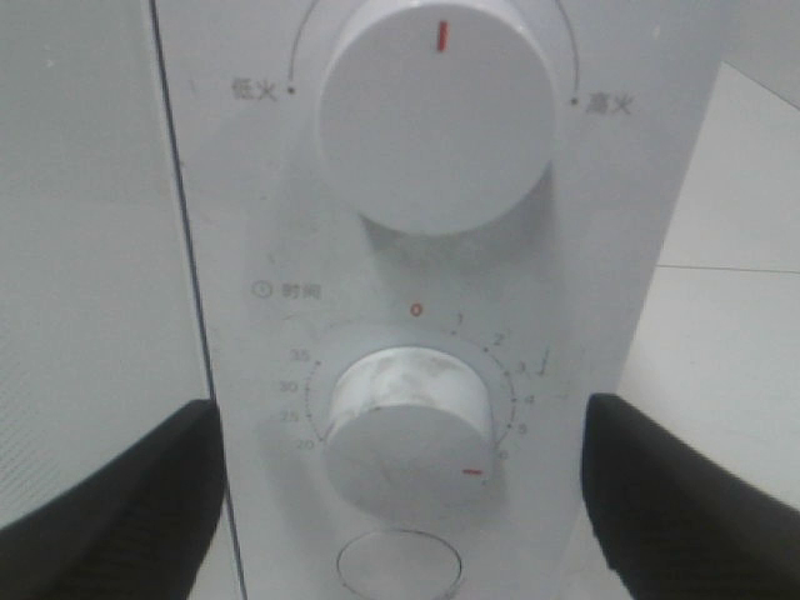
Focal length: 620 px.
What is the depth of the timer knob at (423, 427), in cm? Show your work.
True size ≈ 3.4 cm
Opposite edges: (326, 438), (491, 420)
Apparent size = √((491 − 326)² + (438 − 420)²) = 166 px
Depth = focal length × true size ÷ apparent size = 620 × 3.4 ÷ 166 = 12.7 cm
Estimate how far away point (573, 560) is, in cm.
22.9
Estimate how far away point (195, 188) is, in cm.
11.5
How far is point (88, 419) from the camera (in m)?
0.147
